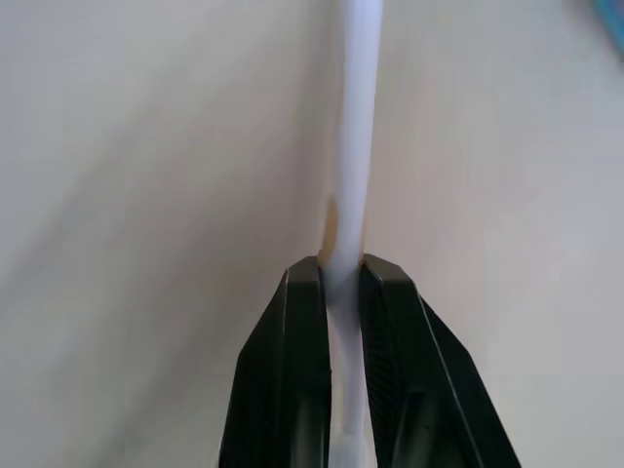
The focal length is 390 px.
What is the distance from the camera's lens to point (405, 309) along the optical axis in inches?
2.71

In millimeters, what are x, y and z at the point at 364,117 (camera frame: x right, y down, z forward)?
(13, -25, 84)

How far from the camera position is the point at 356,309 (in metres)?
0.087

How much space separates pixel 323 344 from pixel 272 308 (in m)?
0.014

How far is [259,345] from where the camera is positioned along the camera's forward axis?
6.6 cm

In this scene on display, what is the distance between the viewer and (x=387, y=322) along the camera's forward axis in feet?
0.221

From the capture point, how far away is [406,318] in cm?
6.7

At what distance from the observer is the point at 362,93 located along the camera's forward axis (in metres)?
0.083

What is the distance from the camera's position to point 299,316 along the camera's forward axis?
68mm

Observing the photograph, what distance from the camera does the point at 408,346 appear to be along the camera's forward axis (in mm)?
63

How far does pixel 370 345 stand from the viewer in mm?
75

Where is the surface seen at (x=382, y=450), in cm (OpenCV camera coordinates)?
(1.4, 4.0, 7.0)

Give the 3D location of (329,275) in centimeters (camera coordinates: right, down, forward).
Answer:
(0.5, 0.9, 8.5)
